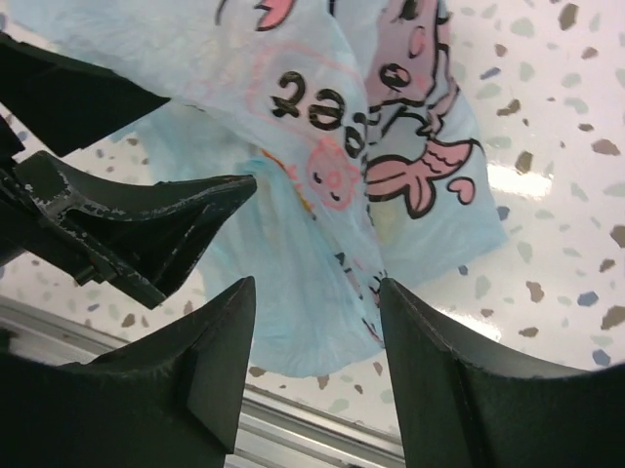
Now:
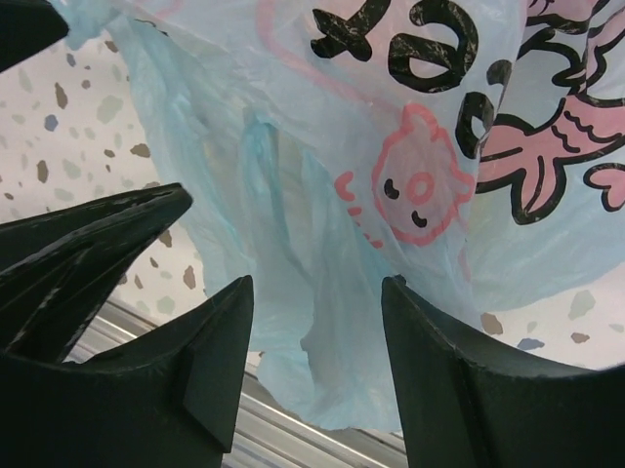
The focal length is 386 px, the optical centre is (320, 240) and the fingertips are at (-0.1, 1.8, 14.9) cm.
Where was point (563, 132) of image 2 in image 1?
[429, 162]
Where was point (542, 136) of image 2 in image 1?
[416, 164]
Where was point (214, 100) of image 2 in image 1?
[210, 169]
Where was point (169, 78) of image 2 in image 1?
[177, 157]
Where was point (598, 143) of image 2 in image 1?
[450, 167]
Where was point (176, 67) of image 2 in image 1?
[180, 151]
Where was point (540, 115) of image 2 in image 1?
[413, 153]
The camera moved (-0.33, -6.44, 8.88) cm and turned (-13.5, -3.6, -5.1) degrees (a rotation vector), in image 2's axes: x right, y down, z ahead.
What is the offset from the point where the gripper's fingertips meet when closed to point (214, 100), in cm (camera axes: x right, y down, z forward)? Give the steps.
In image 1: (210, 169)
Lens distortion: small
Without the rotation = (210, 169) rotated by (13.5, 3.6, 5.1) degrees = (240, 62)
Shift in y = 62 - 100 = -38 px
Pixels from centre = 62 - 240 = -178 px
Depth = (focal length * move down - pixels from centre * move ahead) / shift = (386 * (-6.44) - (-178) * 8.88) / (-38) = (-2485.84 - (-1580.64)) / (-38) = -905.2 / (-38) = 23.8 cm
Right of the camera = (x - centre x) * depth / focal length = (214 - 320) * 23.8 / 386 = -6.5 cm
Down from the camera = (y - centre y) * depth / focal length = (100 - 240) * 23.8 / 386 = -8.6 cm
Offset = (right, down, depth) - fingertips = (-6.5, -8.6, 23.8) - (-0.1, 1.8, 14.9) = (-6.4, -10.4, 8.9) cm
Between the fingers? no
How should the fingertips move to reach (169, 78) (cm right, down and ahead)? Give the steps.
In image 1: (177, 157)
Lens distortion: small
Without the rotation = (177, 157) rotated by (13.5, 3.6, 5.1) degrees = (206, 45)
Shift in x = 206 - 169 = 37 px
Pixels from centre = 206 - 320 = -114 px
Depth = (focal length * move right - pixels from centre * move ahead) / shift = (386 * (-0.33) - (-114) * 8.88) / 37 = (-127.38 - (-1012.32)) / 37 = 884.94 / 37 = 23.9 cm
Right of the camera: about -9.5 cm
Down from the camera: about -10.1 cm
Offset = (right, down, depth) - fingertips = (-9.5, -10.1, 23.9) - (-0.1, 1.8, 14.9) = (-9.4, -11.9, 9.0) cm
Between the fingers? no
